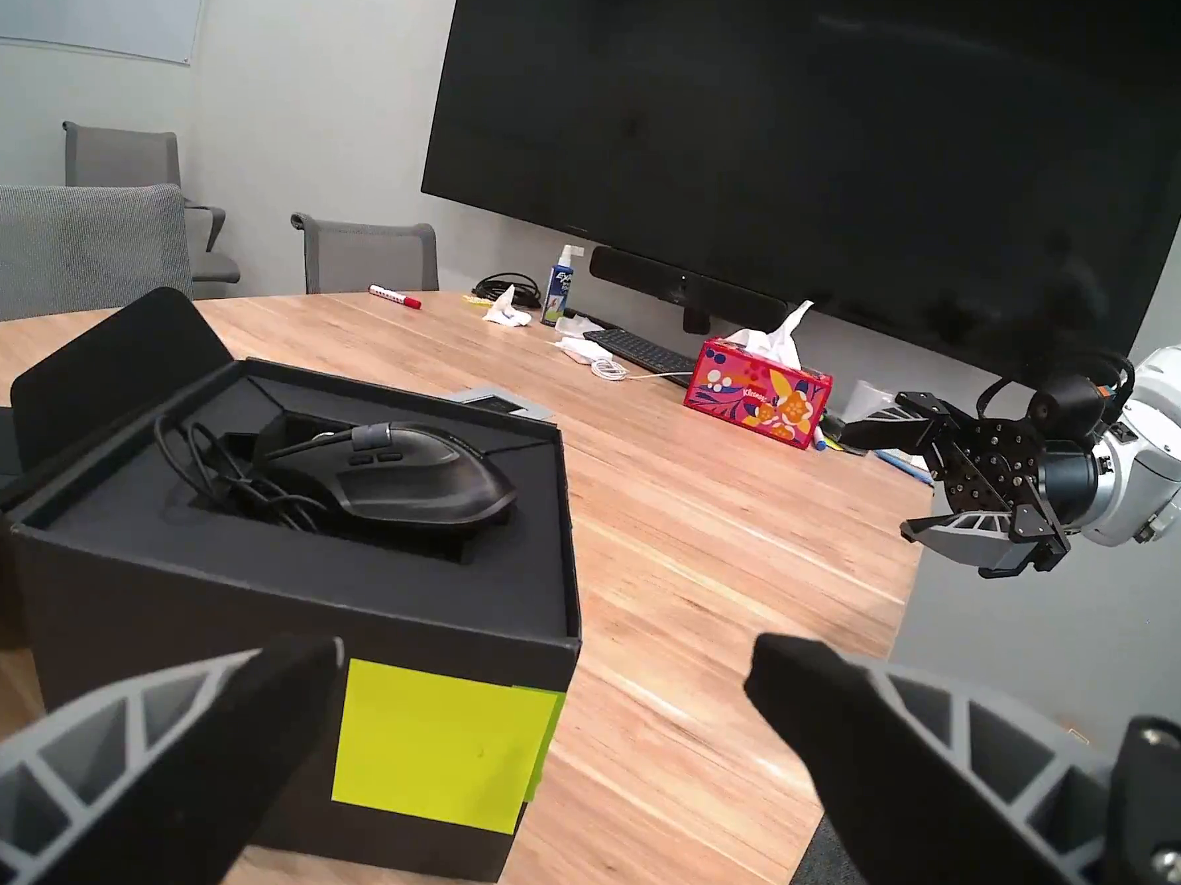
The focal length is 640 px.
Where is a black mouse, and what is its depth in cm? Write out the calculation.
Location: (405, 475)
Edge pixels: (260, 453), (516, 492)
Size in the image = sqrt((516 - 260)**2 + (492 - 453)**2) = 259 px
Physical size ~ 11.7 cm
Depth = focal length * physical size / size in the image = 640 * 11.7 / 259 = 28.9 cm
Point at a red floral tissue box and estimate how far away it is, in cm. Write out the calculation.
Location: (771, 398)
Edge pixels: (696, 368), (822, 414)
Size in the image = sqrt((822 - 696)**2 + (414 - 368)**2) = 134 px
Physical size ~ 22.6 cm
Depth = focal length * physical size / size in the image = 640 * 22.6 / 134 = 107.9 cm
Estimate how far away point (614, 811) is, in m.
0.348
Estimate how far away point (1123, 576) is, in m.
1.195
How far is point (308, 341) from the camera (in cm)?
96.2
